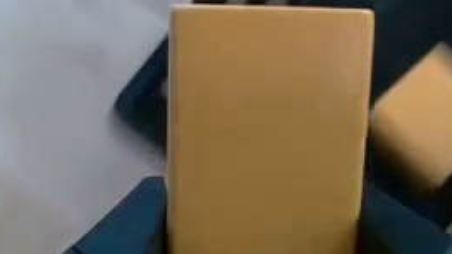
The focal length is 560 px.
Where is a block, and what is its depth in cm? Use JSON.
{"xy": [272, 62], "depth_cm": 8.0}
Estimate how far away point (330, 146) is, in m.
0.081
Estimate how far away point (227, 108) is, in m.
0.081
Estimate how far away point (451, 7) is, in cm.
21.5
